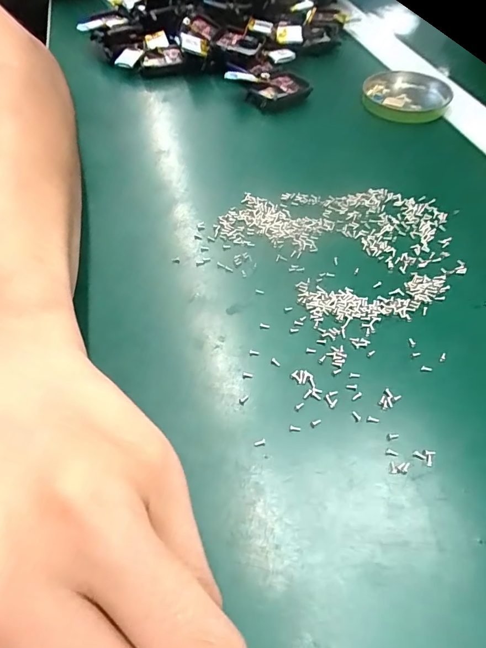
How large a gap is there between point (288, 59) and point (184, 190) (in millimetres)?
195

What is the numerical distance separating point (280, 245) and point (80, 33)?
33.2 centimetres

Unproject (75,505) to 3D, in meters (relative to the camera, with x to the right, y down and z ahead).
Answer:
(-0.032, 0.034, 0.076)

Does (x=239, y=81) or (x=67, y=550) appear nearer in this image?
(x=67, y=550)

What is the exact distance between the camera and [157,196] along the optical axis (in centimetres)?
51.3

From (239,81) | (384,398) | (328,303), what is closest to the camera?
(384,398)

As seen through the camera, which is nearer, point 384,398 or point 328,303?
point 384,398

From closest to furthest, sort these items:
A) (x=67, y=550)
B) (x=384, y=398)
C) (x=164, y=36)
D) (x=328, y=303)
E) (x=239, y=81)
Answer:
1. (x=67, y=550)
2. (x=384, y=398)
3. (x=328, y=303)
4. (x=239, y=81)
5. (x=164, y=36)

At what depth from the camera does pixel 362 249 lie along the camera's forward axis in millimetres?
223

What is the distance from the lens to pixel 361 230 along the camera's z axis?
0.23 metres

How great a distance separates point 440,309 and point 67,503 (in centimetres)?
18.2

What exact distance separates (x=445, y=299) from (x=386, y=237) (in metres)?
0.05

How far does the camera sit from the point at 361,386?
0.17 metres

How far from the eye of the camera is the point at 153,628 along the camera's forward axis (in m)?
0.08

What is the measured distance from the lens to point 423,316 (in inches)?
7.68

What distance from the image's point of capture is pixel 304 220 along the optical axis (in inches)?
9.27

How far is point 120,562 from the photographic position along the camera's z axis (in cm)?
7.7

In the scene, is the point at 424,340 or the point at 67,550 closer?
the point at 67,550

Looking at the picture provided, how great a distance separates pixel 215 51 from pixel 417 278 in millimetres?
259

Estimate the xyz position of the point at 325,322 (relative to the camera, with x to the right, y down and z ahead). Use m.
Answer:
(0.040, -0.001, 0.195)

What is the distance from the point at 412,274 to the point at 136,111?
31.2 cm

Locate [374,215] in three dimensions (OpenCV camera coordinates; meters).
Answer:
(0.077, -0.064, 0.237)

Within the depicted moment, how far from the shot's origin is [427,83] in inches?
12.73
